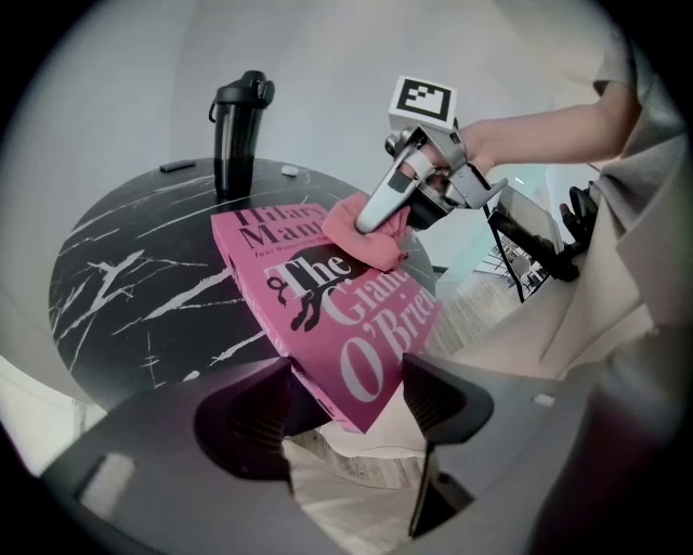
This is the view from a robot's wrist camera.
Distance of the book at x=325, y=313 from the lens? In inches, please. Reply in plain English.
The book at x=325, y=313 is at a depth of 4.7 in.
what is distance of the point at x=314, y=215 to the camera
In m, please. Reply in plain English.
From the viewpoint of this photo, the point at x=314, y=215 is 0.225 m away.
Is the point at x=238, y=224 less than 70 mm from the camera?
nope
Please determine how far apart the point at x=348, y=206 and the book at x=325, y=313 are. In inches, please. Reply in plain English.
The segment joining the point at x=348, y=206 and the book at x=325, y=313 has a length of 5.1 in.
